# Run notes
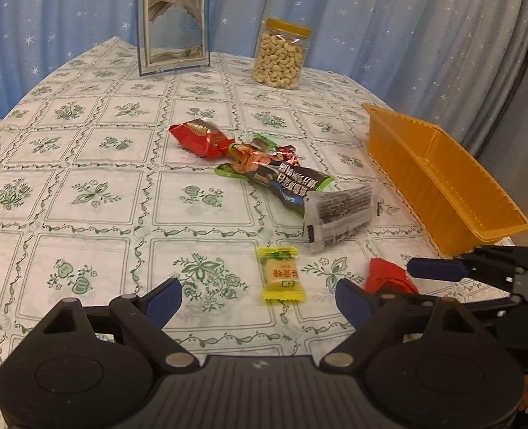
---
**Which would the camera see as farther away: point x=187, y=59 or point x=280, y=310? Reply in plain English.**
Point x=187, y=59 is deeper.

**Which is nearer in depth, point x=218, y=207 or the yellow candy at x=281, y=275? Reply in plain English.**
The yellow candy at x=281, y=275, I think.

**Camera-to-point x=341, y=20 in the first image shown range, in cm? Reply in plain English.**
Depth: 67.4 cm.

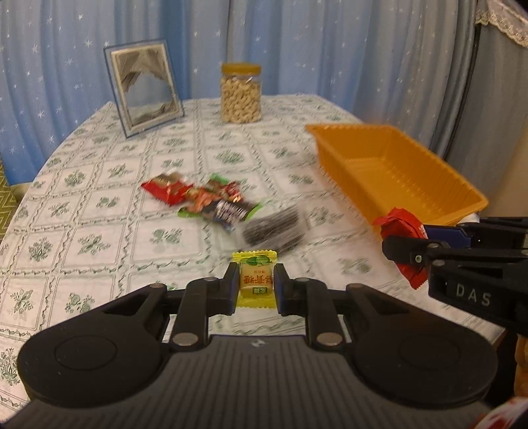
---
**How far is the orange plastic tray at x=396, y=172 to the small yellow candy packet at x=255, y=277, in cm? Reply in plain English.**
Estimated: 40.3 cm.

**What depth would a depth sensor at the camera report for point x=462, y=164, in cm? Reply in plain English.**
About 93.4 cm from the camera.

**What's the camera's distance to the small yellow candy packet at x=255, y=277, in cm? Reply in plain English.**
Roughly 14.1 cm from the viewpoint.

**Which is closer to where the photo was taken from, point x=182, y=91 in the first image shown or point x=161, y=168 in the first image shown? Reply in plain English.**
Point x=161, y=168 in the first image shown.

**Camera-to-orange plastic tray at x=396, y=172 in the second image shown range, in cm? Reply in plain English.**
About 41.9 cm from the camera.

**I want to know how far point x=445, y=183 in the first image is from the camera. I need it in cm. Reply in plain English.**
Point x=445, y=183 in the first image sits about 40.1 cm away.

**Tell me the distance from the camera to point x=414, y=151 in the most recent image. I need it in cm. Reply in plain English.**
Roughly 38.1 cm.

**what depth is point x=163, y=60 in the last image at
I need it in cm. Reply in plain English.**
48.3 cm, roughly.

